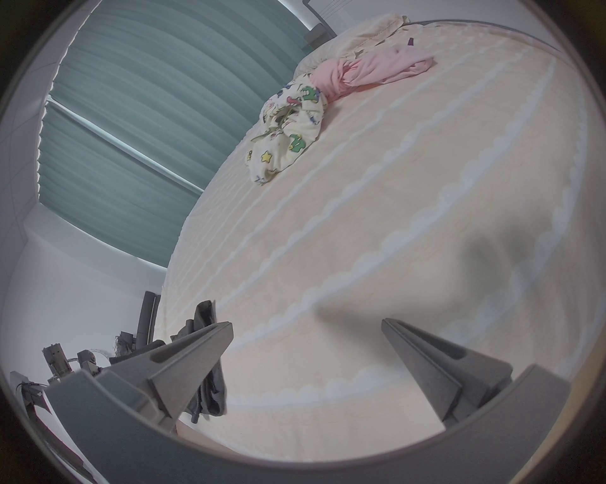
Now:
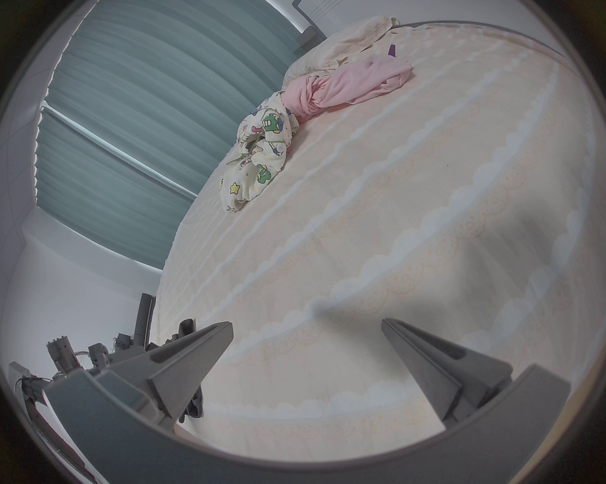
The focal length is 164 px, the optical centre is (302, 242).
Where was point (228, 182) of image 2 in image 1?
[258, 152]
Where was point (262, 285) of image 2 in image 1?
[315, 239]
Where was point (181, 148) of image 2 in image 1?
[188, 142]
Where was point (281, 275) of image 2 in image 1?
[342, 223]
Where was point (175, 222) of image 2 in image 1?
[180, 218]
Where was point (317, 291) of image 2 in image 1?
[394, 226]
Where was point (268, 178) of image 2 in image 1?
[302, 146]
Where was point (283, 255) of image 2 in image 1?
[341, 204]
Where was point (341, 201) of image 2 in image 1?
[398, 150]
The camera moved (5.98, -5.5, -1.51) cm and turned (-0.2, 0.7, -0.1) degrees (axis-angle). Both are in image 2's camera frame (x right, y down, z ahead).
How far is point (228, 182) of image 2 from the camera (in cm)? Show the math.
Match in image 1: (258, 152)
Lens distortion: too large to triangulate
Estimated depth ≈ 29.4 cm
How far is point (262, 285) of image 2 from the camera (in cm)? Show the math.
Match in image 1: (315, 239)
Lens distortion: small
Without the rotation = (315, 239) rotated by (0.2, -0.7, 0.1) degrees = (313, 238)
Disparity in x = 313 - 262 = 51 px
Pixels from centre = 313 - 302 = 11 px
Depth = (focal length * move right - pixels from centre * move ahead) / disparity = (164 * 5.98 - 11 * (-1.51)) / 51 = (980.72 - (-16.61)) / 51 = 997.33 / 51 = 19.6 cm
